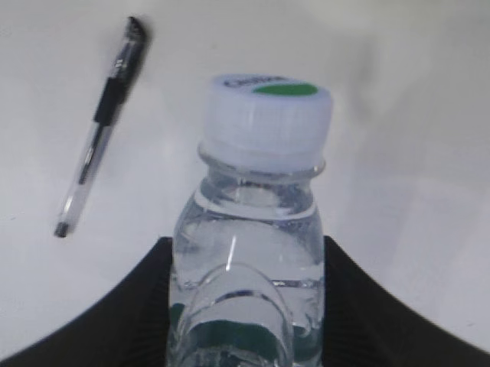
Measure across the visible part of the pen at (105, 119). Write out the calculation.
Real size ≈ 14.6 cm
Edges: (64, 236), (140, 23)
Size in the image = √((140 - 64)² + (236 - 23)²) = 226 px
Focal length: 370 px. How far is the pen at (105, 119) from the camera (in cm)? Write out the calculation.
Depth = focal length × real size / size in the image = 370 × 14.6 / 226 = 23.9 cm
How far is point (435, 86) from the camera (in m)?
0.222
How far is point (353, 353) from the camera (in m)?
0.075
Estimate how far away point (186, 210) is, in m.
0.241
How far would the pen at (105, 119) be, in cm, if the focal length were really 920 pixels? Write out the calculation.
Depth = focal length × real size / size in the image = 920 × 14.6 / 226 = 59.4 cm
